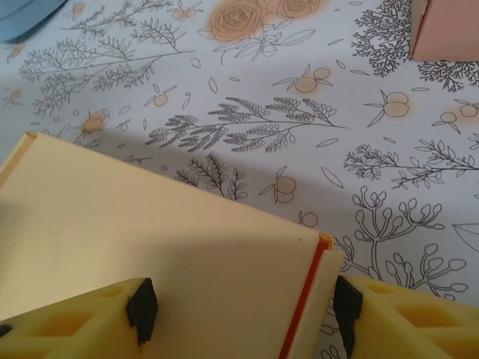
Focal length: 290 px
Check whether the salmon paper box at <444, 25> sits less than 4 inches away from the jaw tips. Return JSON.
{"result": false}
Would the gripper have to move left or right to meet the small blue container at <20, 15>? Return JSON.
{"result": "left"}
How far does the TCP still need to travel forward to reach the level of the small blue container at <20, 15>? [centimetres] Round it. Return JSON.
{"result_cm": 20}
